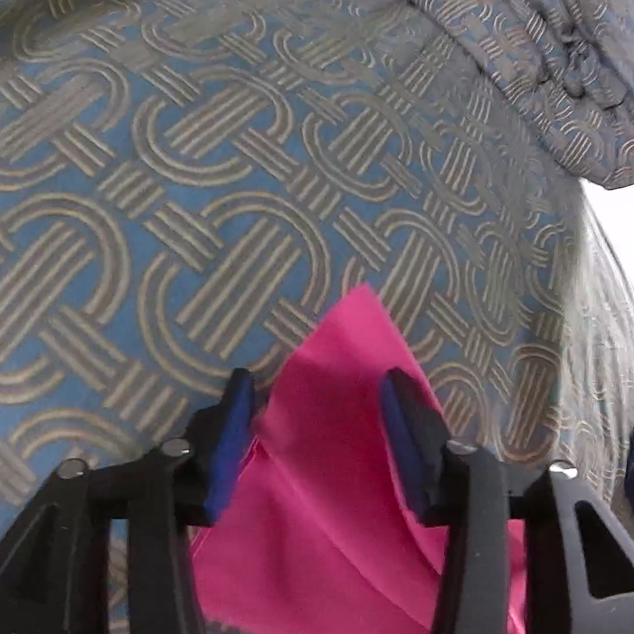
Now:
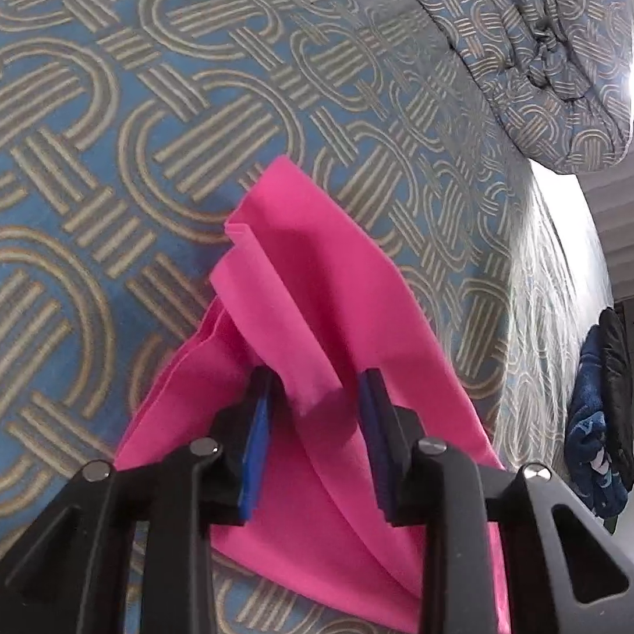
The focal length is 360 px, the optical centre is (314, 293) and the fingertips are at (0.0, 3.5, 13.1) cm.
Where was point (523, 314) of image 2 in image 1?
[580, 360]
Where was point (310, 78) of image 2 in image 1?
[329, 174]
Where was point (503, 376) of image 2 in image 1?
[556, 438]
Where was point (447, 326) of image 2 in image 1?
[494, 408]
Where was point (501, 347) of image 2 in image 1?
[553, 414]
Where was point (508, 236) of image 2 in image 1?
[560, 286]
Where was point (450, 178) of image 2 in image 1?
[494, 240]
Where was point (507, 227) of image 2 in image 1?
[559, 275]
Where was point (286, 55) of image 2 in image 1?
[299, 152]
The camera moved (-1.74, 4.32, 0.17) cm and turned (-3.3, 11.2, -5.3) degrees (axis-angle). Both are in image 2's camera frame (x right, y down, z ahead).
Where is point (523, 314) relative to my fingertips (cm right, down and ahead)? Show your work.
Same point in image 1: (580, 360)
Lens distortion: too large to triangulate
Depth: about 28.6 cm
Right of the camera: about 18.9 cm
Down from the camera: about 1.9 cm
Offset = (right, down, depth) - fingertips = (18.9, 1.9, 28.6) - (0.0, 3.5, 13.1) = (18.9, -1.6, 15.5) cm
Between the fingers? no
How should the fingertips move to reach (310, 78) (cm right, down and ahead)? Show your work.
Same point in image 1: (329, 174)
Lens distortion: too large to triangulate
Depth: about 16.5 cm
Right of the camera: about -0.3 cm
Down from the camera: about -11.3 cm
Offset = (right, down, depth) - fingertips = (-0.3, -11.3, 16.5) - (0.0, 3.5, 13.1) = (-0.3, -14.8, 3.4) cm
Between the fingers? no
